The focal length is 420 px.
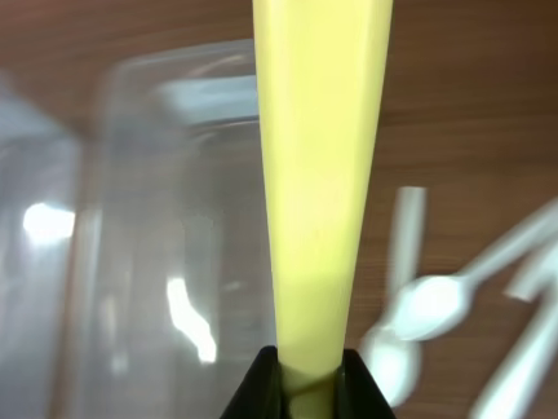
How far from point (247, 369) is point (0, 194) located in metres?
0.313

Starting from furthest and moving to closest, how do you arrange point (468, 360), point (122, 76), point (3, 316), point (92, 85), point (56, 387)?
1. point (92, 85)
2. point (3, 316)
3. point (56, 387)
4. point (122, 76)
5. point (468, 360)

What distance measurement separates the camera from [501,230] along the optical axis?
308 millimetres

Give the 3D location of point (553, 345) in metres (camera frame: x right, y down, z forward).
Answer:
(0.194, 0.096, 0.280)

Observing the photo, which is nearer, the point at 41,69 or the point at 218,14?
the point at 218,14

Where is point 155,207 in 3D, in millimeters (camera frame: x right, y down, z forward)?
(-111, -2, 391)

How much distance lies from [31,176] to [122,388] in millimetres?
232

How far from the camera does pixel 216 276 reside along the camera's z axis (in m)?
0.358

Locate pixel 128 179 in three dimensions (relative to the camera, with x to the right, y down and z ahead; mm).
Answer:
(-141, -29, 407)

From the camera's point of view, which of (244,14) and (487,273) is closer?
(487,273)

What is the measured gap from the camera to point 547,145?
0.314 meters

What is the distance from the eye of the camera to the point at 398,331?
0.306 meters

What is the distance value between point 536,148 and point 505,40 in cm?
10.1

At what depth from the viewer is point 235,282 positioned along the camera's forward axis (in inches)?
13.89

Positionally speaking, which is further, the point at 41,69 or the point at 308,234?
the point at 41,69

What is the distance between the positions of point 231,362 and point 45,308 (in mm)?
189

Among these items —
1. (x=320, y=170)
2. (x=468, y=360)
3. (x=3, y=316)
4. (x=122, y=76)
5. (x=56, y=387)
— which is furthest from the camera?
(x=3, y=316)

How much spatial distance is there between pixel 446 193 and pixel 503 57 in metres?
0.130

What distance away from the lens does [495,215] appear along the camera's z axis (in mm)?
312

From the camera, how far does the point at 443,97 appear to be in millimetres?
346

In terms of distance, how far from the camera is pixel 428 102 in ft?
1.144

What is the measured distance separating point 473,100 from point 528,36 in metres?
0.074

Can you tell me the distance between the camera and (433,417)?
29.0 cm
